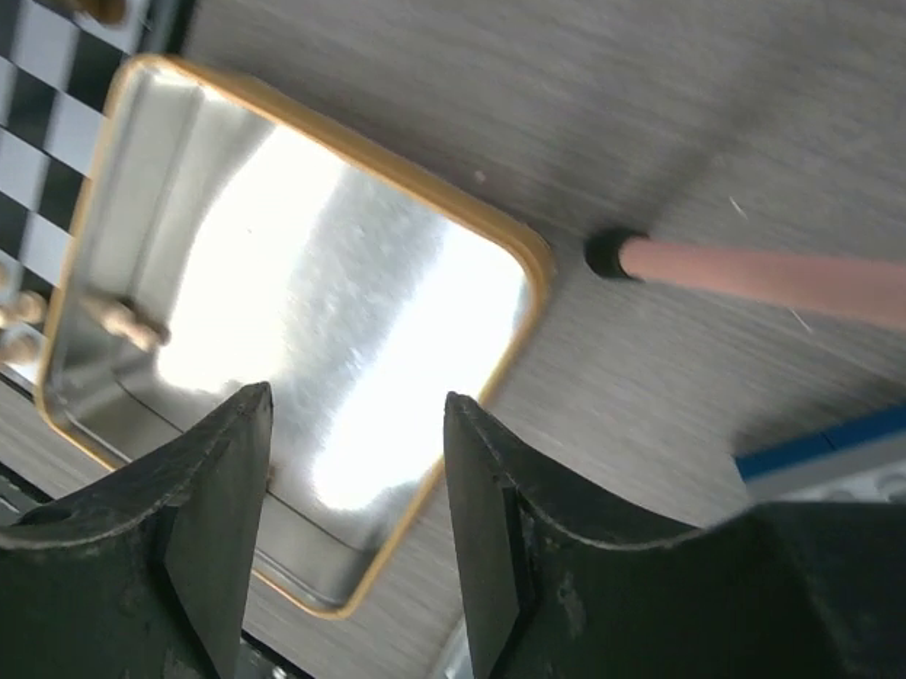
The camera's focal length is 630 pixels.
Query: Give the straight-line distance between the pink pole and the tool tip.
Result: 0.112 metres
